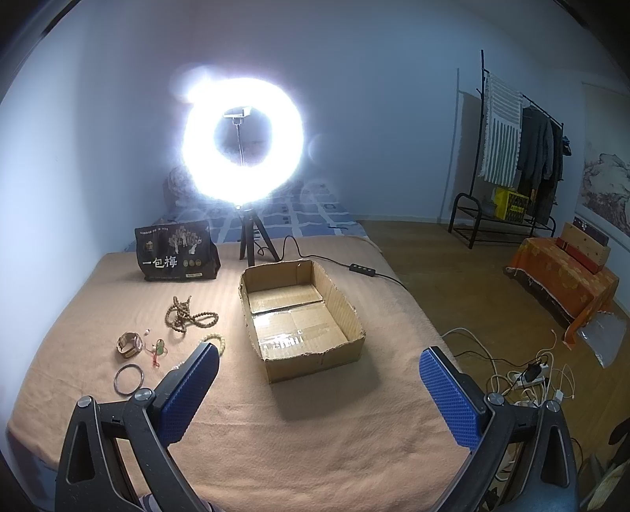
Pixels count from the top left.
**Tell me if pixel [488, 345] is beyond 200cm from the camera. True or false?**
False

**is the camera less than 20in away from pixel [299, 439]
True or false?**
True

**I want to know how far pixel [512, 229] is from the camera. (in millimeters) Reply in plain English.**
In camera coordinates, pixel [512, 229] has a depth of 2035mm.

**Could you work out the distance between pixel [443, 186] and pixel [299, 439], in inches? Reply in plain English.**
Taking depth into account, pixel [443, 186] and pixel [299, 439] are 90.3in apart.

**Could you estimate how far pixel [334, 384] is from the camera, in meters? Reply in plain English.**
In this image, the depth of pixel [334, 384] is roughly 0.353m.

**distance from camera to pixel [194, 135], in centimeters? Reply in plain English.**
Along the camera's viewing axis, pixel [194, 135] is 43.8cm out.

